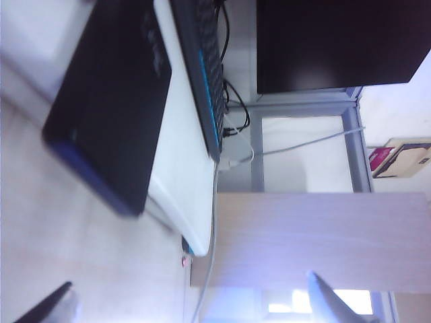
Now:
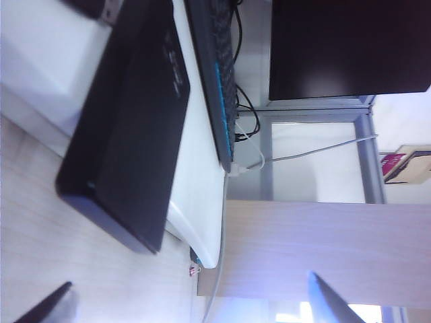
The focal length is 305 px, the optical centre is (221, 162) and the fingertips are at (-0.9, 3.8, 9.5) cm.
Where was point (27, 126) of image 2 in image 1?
[18, 98]
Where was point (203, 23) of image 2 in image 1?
[186, 12]
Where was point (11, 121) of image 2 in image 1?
[4, 98]
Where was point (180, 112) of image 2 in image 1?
[161, 90]
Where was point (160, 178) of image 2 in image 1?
[141, 147]
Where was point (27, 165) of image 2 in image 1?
[19, 139]
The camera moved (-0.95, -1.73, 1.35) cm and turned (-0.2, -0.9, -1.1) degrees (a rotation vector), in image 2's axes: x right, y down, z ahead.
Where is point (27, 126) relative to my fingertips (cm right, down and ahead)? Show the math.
Match in image 1: (18, 98)
Lens distortion: small
Corrected for the turn = (18, 98) rotated by (0.2, 0.9, 1.1) degrees = (26, 94)
Disparity in y = 94 − 126 = -32 px
Pixels from centre = 94 − 162 = -68 px
Depth = (focal length × move down − pixels from centre × move ahead) / disparity = (305 × (-1.73) − (-68) × 1.35) / (-32) = (-527.65 − (-91.8)) / (-32) = -435.85 / (-32) = 13.6 cm
Right of the camera = (x − centre x) × depth / focal length = (27 − 221) × 13.6 / 305 = -8.7 cm
Down from the camera = (y − centre y) × depth / focal length = (126 − 162) × 13.6 / 305 = -1.6 cm
From the fingertips = (right, down, depth) − fingertips = (-8.7, -1.6, 13.6) − (-0.9, 3.8, 9.5) = (-7.8, -5.4, 4.1) cm
Is that point where the fingertips would close? no
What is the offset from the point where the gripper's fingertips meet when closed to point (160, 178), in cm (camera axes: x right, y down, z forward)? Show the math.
Match in image 1: (141, 147)
Lens distortion: small
Corrected for the turn = (141, 147) rotated by (0.2, 0.9, 1.1) degrees = (146, 145)
Disparity in y = 145 − 178 = -33 px
Pixels from centre = 145 − 162 = -17 px
Depth = (focal length × move down − pixels from centre × move ahead) / disparity = (305 × (-1.73) − (-17) × 1.35) / (-33) = (-527.65 − (-22.95)) / (-33) = -504.7 / (-33) = 15.3 cm
Right of the camera = (x − centre x) × depth / focal length = (160 − 221) × 15.3 / 305 = -3.1 cm
Down from the camera = (y − centre y) × depth / focal length = (178 − 162) × 15.3 / 305 = 0.8 cm
From the fingertips = (right, down, depth) − fingertips = (-3.1, 0.8, 15.3) − (-0.9, 3.8, 9.5) = (-2.2, -3.0, 5.8) cm
Is that point where the fingertips would close? no
